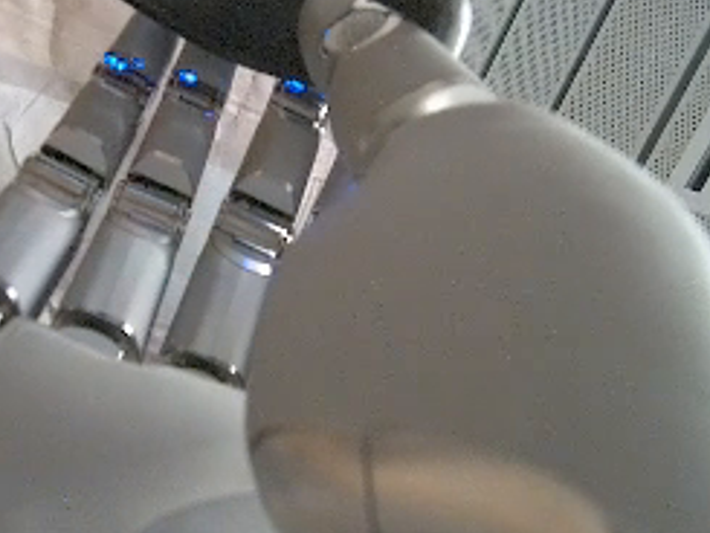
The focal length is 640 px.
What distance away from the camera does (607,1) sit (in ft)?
4.503

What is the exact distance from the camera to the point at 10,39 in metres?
0.420

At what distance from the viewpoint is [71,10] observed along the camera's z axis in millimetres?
426

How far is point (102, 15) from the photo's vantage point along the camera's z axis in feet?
1.424

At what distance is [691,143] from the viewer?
123.1 cm

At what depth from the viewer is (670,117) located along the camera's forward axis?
1.258m
